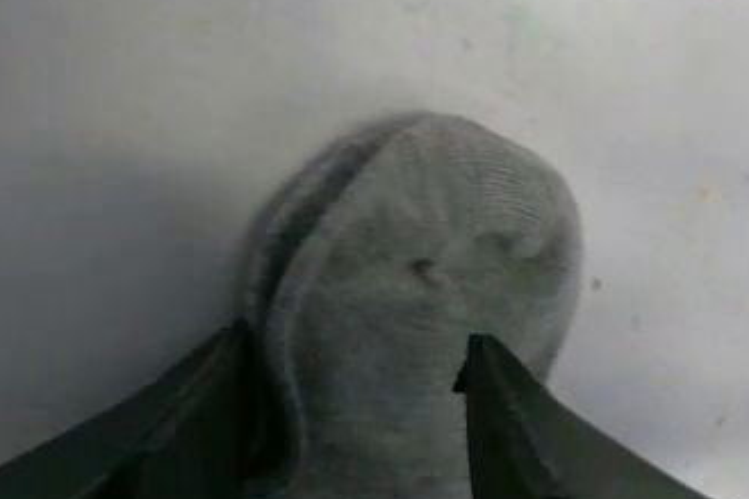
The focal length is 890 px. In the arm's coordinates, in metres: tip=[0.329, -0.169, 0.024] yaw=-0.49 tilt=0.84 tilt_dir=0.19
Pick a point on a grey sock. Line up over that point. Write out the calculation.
Grey sock: pixel (431, 233)
Where the gripper would land: (349, 347)
Gap right in the image ≈ 0.016 m
Gap up in the image ≈ 0.017 m
Image right, in the arm's axes = (cos(yaw), sin(yaw)) = (cos(-0.49), sin(-0.49)) = (0.882, -0.471)
Image up, in the arm's axes = (-sin(yaw), cos(yaw)) = (0.471, 0.882)
Move = gap right · image right + gap up · image up = 0.016 · (0.882, -0.471) + 0.017 · (0.471, 0.882) = (0.022, 0.007) m
Goal = tip + move = (0.329, -0.169) + (0.022, 0.007) = (0.351, -0.162) m
Length of the move = √(0.022² + 0.007²) = 0.023 m
Lined up already (within 0.02 m)? 0.023 ≥ 0.02, so no
